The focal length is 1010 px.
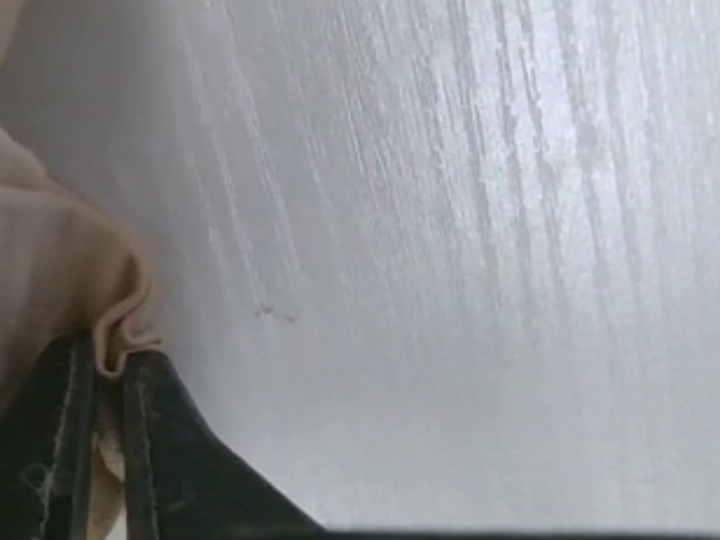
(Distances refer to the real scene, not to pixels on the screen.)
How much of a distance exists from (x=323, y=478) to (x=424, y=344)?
0.027 meters

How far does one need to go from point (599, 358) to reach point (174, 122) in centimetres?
7.1

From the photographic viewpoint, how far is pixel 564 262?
0.152 meters

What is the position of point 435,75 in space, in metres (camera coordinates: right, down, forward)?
(0.009, -0.026, 0.139)

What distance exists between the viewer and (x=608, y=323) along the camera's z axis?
15.7cm

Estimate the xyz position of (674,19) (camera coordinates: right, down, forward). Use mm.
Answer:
(39, -32, 141)

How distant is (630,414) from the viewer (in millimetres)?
163

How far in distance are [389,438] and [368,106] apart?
0.052 meters

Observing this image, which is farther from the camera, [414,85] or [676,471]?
[676,471]

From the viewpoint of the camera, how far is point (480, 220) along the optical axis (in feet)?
0.485

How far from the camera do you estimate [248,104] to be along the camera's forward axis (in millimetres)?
136

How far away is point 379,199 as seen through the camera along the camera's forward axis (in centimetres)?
14.4

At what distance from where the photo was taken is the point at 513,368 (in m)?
0.158

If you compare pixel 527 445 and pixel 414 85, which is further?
pixel 527 445

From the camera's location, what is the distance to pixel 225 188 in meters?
0.141

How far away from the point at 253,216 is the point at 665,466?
0.246ft

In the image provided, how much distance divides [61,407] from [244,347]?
43mm

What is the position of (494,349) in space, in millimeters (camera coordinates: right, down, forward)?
(18, 12, 156)

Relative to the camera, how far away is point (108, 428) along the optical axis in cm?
13.3
